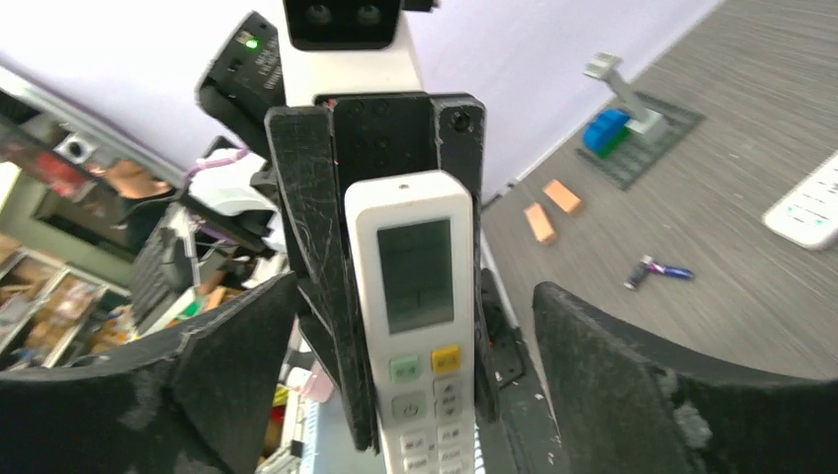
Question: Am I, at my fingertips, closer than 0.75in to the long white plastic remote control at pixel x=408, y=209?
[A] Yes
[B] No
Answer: [B]

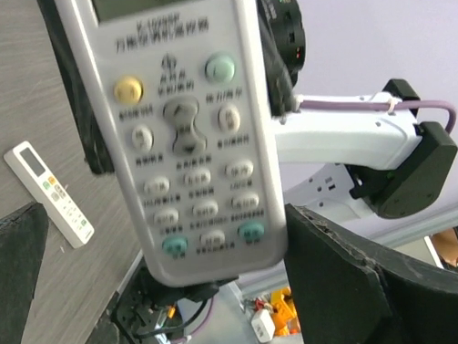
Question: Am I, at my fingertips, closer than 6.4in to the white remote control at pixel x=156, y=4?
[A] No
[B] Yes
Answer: [B]

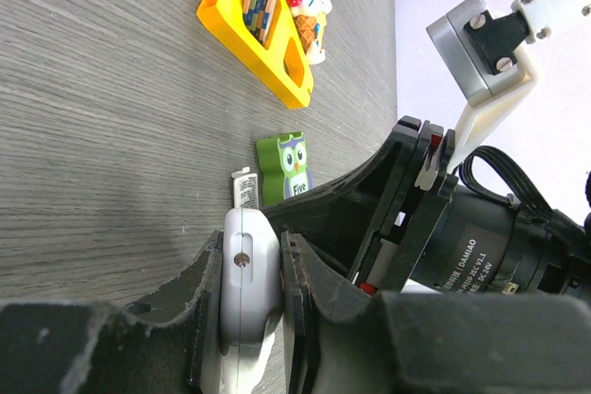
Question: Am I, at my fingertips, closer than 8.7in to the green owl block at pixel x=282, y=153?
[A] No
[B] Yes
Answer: [B]

